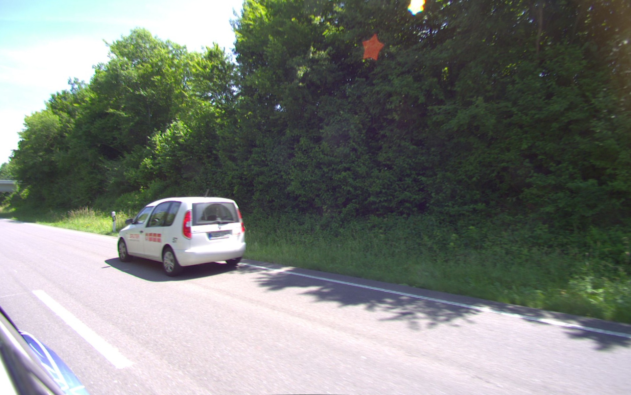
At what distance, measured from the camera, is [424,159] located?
10.2m

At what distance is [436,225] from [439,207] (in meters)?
0.56

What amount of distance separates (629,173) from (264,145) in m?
12.4

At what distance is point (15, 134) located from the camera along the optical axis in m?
47.6

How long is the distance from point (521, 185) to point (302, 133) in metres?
7.95

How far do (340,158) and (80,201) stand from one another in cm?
3136

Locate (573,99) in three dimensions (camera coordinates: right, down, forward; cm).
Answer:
(602, -216, 751)

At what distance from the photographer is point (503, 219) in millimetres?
8794

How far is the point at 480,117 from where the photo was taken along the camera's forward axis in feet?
28.2

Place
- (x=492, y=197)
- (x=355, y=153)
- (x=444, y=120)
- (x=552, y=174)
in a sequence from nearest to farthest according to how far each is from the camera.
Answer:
(x=552, y=174), (x=492, y=197), (x=444, y=120), (x=355, y=153)

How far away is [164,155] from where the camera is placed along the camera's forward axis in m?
21.3

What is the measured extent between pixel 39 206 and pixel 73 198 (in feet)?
71.3

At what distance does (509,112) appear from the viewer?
30.6 ft

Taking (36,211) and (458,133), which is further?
(36,211)

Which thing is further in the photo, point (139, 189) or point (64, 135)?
point (64, 135)

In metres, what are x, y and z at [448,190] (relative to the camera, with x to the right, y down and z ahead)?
(4.08, -0.17, 9.71)

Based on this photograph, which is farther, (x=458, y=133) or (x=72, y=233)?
(x=72, y=233)

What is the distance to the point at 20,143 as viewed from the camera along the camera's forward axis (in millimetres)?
50654

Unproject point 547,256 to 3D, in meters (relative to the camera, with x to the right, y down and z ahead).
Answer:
(5.07, 1.25, 7.02)

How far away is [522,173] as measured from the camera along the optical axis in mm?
8439

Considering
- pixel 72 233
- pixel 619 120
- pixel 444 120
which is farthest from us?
pixel 72 233

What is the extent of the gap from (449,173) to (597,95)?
3.70 m

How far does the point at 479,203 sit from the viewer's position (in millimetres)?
9380
